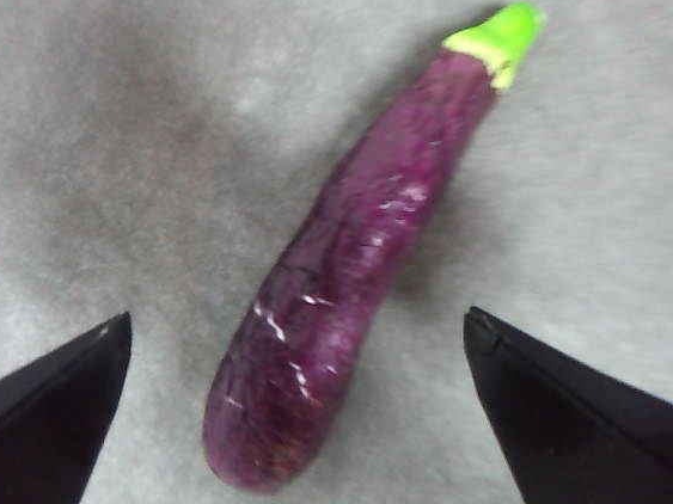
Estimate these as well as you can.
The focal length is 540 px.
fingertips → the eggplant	37 mm.
